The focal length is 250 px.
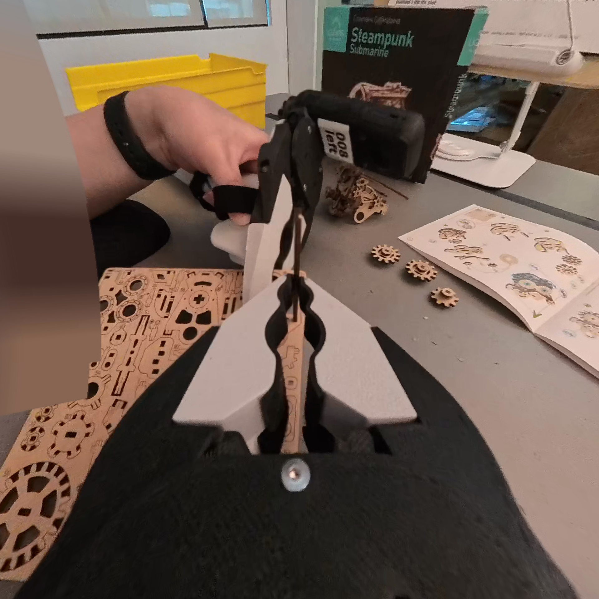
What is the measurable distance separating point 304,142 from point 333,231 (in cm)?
12.0

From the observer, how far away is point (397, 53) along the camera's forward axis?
301mm

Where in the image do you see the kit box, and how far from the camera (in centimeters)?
(389, 81), 32.3 centimeters

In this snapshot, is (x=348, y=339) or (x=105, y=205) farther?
(x=105, y=205)

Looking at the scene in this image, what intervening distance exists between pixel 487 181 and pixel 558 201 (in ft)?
0.297

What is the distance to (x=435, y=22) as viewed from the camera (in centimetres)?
26.7

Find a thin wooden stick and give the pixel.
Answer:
(296, 233)

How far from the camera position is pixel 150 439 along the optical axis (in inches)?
2.36

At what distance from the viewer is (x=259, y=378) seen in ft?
0.245

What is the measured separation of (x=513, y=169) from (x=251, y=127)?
0.429 meters

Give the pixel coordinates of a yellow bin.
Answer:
[168, 81]

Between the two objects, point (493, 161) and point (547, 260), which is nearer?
point (547, 260)

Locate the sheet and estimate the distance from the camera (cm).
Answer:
[162,324], 18.1 cm

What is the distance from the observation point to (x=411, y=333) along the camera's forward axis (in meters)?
0.210

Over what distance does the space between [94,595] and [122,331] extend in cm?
17.3

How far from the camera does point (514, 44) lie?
279 mm

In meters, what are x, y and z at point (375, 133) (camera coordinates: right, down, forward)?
(0.054, -0.120, 0.181)

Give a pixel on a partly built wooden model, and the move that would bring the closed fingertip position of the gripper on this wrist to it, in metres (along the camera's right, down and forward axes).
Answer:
(353, 197), offset (0.063, -0.103, 0.133)

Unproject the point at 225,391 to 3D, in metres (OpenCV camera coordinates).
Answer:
(-0.021, 0.026, 0.071)

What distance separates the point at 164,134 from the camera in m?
0.207

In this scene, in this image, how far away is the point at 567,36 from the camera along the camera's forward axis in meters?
0.255

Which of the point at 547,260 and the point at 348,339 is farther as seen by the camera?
the point at 547,260

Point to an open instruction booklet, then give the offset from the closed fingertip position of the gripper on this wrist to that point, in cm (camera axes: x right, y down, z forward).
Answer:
[518,275], offset (20.6, -0.9, 8.2)
